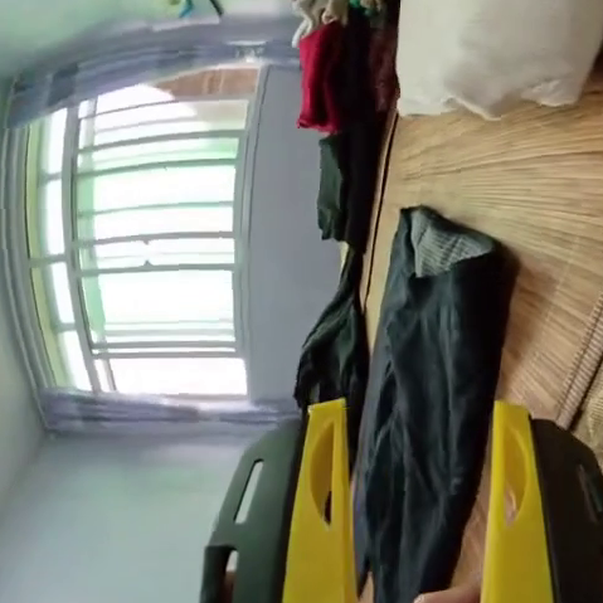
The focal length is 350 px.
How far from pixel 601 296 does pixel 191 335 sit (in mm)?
3051

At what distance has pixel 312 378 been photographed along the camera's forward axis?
3.550 feet

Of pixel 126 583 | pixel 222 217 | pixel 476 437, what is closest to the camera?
pixel 476 437

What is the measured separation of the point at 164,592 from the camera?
1.664m

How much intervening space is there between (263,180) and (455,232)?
7.344ft

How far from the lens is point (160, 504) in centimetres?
232.6

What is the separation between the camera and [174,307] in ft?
9.561

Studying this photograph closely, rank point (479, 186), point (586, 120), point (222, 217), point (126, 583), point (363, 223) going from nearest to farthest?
point (586, 120) → point (479, 186) → point (363, 223) → point (126, 583) → point (222, 217)

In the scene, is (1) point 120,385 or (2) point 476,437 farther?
(1) point 120,385

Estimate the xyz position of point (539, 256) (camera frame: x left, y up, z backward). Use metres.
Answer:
(-0.142, 0.038, -0.189)

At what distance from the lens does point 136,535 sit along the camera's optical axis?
2.068 meters

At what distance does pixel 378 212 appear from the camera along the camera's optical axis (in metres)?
0.847

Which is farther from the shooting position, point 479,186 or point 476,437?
point 479,186

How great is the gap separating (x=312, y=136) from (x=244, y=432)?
2.307m

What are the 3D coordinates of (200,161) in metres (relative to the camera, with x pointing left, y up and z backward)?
(0.750, 1.005, -2.540)

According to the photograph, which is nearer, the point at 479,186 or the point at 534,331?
the point at 534,331

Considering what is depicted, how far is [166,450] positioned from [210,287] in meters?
1.394

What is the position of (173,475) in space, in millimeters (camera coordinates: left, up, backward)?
(1112, -1268, -2590)

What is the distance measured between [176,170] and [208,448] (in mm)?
2150

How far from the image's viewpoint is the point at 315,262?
8.186 feet

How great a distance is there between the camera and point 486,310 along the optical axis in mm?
229

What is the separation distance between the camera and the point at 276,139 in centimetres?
230.4

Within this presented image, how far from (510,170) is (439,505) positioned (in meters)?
0.293
